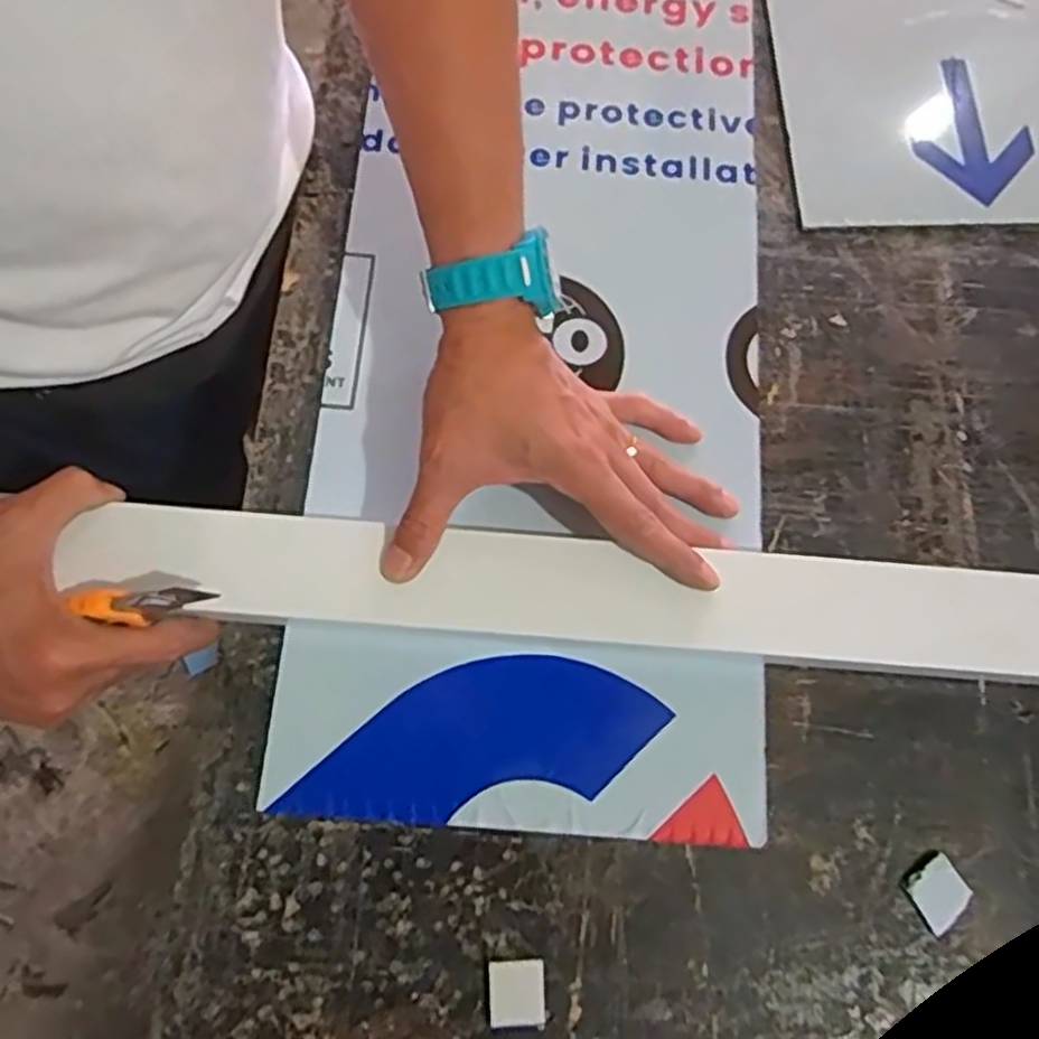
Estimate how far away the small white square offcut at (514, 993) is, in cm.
38.1
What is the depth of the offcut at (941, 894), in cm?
39.7
